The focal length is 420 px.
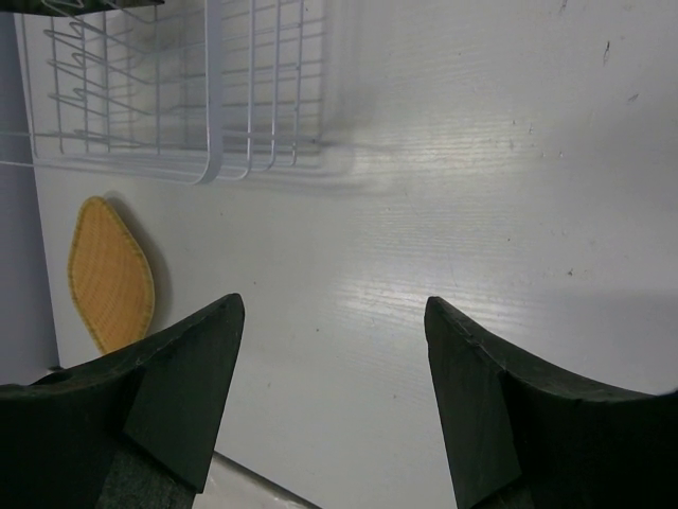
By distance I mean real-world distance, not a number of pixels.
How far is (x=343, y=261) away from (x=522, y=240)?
141 millimetres

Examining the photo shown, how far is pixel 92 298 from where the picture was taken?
0.594 meters

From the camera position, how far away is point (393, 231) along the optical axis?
312 mm

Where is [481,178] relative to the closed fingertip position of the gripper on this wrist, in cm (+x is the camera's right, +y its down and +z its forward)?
(9.2, -6.6, 12.1)

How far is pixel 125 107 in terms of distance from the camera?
1.627ft

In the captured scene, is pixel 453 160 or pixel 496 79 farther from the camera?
pixel 453 160

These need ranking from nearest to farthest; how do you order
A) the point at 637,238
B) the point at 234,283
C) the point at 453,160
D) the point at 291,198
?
the point at 637,238 < the point at 453,160 < the point at 291,198 < the point at 234,283

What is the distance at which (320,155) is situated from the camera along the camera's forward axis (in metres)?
0.342

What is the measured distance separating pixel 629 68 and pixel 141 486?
0.899 feet

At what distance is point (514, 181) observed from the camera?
0.258m

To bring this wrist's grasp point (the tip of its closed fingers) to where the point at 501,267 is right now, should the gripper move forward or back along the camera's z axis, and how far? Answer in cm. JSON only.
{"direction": "forward", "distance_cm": 12.0}

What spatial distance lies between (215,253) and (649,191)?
1.230 ft

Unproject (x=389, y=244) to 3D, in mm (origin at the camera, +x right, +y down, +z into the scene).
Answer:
(32, -6, 316)

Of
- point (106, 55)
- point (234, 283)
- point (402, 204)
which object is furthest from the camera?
point (106, 55)

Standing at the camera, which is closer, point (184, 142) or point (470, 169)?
point (470, 169)

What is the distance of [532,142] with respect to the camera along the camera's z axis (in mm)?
249

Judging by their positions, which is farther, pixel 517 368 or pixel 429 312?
pixel 429 312

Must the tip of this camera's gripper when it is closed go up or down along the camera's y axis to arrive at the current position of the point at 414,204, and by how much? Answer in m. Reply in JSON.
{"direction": "up", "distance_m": 0.053}

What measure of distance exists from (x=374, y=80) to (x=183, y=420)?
0.893 feet

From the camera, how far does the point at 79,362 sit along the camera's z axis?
693mm

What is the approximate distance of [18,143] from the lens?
71.5 centimetres

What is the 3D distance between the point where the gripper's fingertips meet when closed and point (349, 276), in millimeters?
192

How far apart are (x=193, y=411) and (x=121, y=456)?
3.2 cm

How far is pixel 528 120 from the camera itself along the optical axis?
0.249 metres

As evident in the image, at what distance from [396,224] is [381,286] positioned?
0.051 m

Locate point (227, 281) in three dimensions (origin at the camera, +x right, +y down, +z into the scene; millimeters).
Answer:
(-126, 30, 434)

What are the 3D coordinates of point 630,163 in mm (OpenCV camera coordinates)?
(153, -48, 222)
